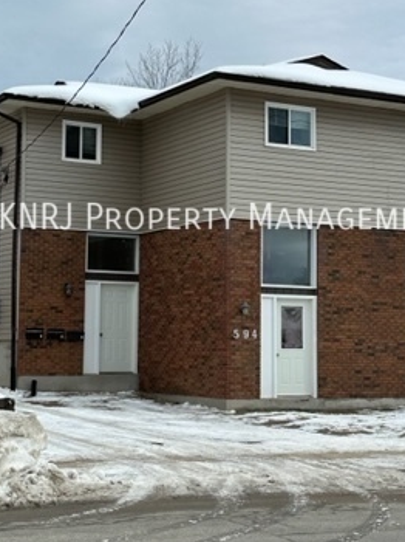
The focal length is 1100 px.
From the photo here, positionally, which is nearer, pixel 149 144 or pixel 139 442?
pixel 139 442

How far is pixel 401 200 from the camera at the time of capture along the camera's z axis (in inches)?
920

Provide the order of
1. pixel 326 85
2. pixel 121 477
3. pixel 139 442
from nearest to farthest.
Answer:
pixel 121 477 → pixel 139 442 → pixel 326 85

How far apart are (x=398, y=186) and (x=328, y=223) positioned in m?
2.01

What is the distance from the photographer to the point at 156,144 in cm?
2445

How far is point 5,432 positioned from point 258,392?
1018cm

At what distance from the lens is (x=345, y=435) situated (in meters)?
17.7

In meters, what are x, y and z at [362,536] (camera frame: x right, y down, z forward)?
(1.33, 2.20, 9.24)

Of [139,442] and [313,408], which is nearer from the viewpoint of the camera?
[139,442]

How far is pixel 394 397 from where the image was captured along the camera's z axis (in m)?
22.9

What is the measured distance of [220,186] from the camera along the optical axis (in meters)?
21.7

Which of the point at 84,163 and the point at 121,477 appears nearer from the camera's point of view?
the point at 121,477

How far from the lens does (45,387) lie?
77.7 ft

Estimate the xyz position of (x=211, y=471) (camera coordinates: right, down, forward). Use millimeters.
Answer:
(102, 2360, 13141)

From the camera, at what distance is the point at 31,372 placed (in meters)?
23.7

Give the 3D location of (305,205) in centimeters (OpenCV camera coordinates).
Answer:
(208, -133, 2223)

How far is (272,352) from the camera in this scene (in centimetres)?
2184

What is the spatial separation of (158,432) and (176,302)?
629 cm

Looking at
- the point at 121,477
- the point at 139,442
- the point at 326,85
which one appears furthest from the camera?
the point at 326,85

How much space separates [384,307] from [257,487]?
1135 centimetres

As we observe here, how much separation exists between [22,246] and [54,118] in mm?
2936

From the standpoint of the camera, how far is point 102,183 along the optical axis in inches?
973

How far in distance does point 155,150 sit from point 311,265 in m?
4.69
